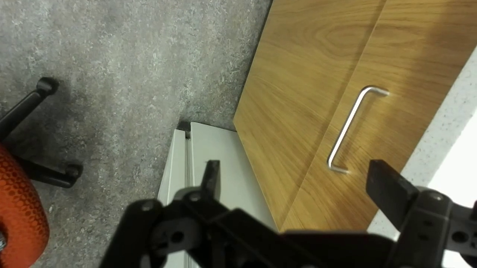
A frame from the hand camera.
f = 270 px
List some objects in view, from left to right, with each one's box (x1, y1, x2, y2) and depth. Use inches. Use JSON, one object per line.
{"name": "orange office chair", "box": [0, 77, 82, 268], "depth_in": 24.7}
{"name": "white refrigerator", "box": [158, 122, 277, 268], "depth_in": 35.1}
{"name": "wooden cabinet", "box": [234, 0, 477, 230], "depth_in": 11.0}

